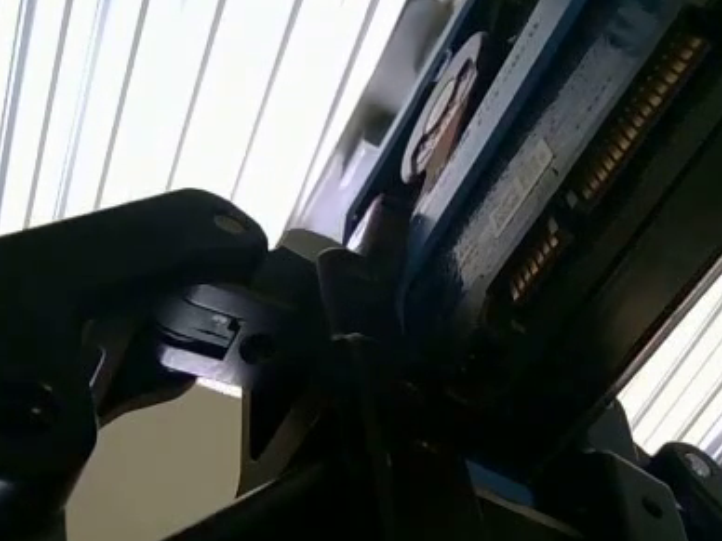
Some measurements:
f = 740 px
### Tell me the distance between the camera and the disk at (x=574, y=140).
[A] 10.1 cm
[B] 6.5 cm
[A]

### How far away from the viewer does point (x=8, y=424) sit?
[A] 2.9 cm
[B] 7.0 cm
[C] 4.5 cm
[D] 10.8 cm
[B]

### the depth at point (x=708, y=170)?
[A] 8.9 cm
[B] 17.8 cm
[A]

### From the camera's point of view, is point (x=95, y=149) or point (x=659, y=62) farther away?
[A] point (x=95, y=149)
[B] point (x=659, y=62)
[A]

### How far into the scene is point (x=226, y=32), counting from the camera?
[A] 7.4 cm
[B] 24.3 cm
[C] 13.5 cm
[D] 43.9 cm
[D]

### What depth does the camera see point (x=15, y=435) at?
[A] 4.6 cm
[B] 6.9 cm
[B]

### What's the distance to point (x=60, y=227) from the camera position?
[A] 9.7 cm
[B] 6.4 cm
[A]

